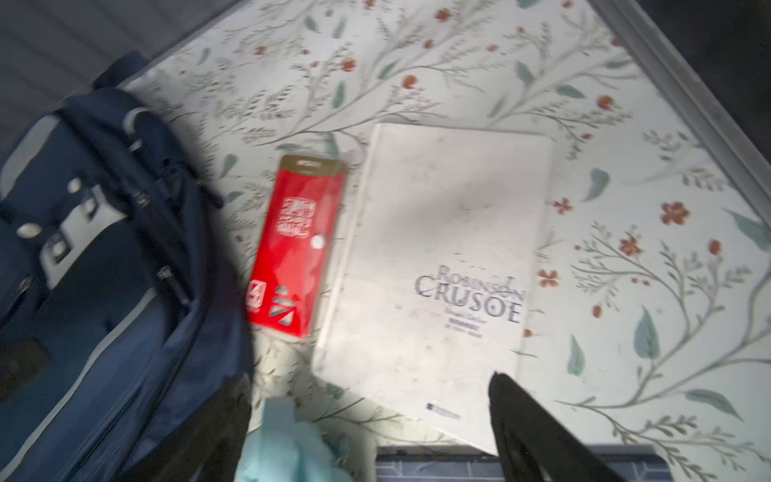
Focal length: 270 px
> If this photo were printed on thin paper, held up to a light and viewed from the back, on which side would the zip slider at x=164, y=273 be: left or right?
right
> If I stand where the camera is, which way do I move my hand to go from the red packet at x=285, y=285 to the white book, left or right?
right
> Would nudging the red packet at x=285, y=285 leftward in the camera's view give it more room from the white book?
yes
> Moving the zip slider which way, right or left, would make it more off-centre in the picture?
left
